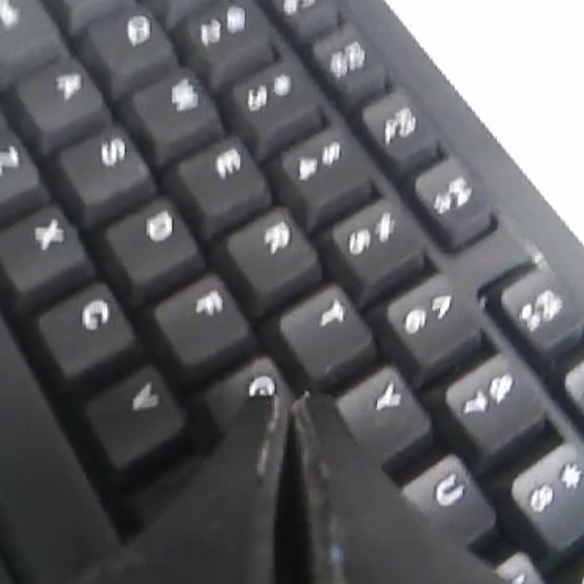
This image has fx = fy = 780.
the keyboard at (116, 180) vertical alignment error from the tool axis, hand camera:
4 centimeters up
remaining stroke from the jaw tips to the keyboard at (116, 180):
5 centimeters
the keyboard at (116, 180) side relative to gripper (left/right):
left
